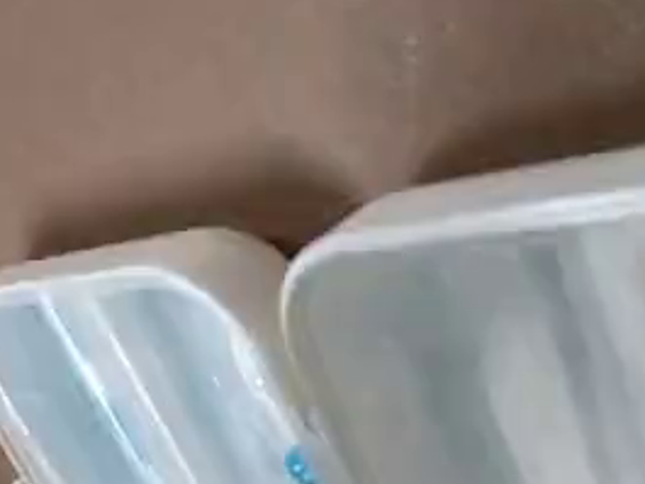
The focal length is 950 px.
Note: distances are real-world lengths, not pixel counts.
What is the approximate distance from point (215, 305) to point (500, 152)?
3.8cm

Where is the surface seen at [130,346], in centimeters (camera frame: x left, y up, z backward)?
(3.1, -1.7, -14.7)

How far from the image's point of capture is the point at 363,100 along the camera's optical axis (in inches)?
4.03

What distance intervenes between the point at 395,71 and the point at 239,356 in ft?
0.175

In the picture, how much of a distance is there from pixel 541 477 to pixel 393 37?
4.8cm

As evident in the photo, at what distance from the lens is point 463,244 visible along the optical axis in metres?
0.087

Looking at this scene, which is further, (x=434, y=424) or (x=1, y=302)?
(x=1, y=302)

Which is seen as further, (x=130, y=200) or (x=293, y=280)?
(x=130, y=200)

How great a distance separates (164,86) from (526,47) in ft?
0.156

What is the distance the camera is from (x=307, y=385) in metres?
0.103

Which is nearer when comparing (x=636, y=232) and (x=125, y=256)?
(x=636, y=232)

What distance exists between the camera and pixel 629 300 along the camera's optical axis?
8.3 cm

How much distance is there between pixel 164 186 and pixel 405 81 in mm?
42

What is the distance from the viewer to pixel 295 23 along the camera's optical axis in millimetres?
102

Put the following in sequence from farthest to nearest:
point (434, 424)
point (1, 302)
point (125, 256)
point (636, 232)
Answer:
1. point (1, 302)
2. point (125, 256)
3. point (434, 424)
4. point (636, 232)

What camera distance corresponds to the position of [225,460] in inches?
5.87

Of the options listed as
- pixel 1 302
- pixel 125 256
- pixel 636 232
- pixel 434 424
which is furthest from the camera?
pixel 1 302

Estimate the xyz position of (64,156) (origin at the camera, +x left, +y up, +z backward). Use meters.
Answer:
(0.037, 0.012, -0.136)

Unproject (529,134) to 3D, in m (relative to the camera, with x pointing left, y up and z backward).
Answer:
(-0.020, 0.010, -0.093)

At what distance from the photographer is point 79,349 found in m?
0.155

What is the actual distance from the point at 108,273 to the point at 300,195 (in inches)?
1.17

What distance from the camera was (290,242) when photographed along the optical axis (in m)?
0.118

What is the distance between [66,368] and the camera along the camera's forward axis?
0.156 m
